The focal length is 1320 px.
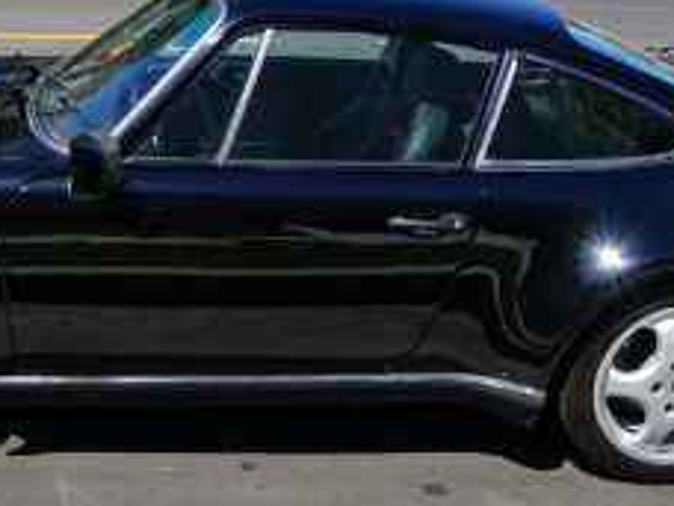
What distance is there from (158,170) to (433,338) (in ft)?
3.15

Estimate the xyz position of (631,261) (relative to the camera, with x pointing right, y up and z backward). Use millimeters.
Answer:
(861, -24, -3909)

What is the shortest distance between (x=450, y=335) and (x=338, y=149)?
2.14 ft

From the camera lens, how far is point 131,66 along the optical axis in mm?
4202

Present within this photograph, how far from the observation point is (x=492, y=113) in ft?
13.2

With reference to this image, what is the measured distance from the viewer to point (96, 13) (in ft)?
42.2

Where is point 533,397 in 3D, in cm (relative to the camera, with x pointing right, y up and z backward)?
(59, -44, -402)

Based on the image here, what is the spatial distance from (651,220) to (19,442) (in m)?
2.13

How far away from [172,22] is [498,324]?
4.81ft

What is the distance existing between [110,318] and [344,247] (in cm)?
71

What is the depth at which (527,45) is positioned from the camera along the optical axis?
13.4 feet

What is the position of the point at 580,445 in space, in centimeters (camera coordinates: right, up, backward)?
(76, -60, -416)

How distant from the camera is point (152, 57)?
4.15 m

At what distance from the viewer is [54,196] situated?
3747 millimetres

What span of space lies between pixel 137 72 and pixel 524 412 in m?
1.59

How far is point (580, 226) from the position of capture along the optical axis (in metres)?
3.93

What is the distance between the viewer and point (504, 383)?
4.02m

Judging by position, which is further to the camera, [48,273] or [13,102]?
[13,102]

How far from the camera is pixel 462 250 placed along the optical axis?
12.7ft
